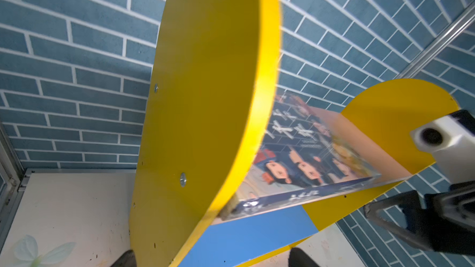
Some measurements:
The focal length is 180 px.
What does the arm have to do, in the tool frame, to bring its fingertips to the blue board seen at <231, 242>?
You'd move 5.0 cm to the right, 27.0 cm down and 22.1 cm forward.

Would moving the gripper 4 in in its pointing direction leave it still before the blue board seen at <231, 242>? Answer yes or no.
Yes

